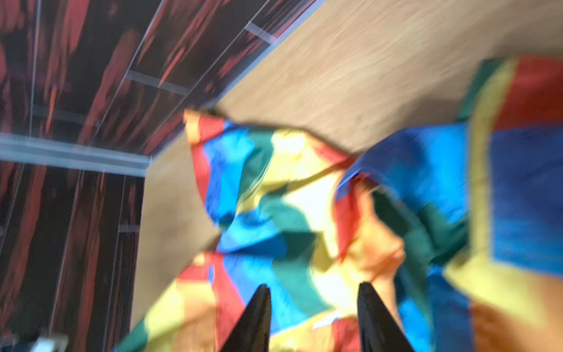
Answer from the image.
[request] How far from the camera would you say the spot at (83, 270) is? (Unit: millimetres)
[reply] 770 millimetres
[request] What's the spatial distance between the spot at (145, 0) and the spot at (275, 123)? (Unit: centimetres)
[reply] 23 centimetres
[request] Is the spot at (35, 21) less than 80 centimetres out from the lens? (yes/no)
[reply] yes
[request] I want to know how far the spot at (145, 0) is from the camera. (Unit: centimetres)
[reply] 34 centimetres
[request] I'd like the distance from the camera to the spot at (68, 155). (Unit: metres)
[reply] 0.78 metres
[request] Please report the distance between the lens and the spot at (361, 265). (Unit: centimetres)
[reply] 19 centimetres
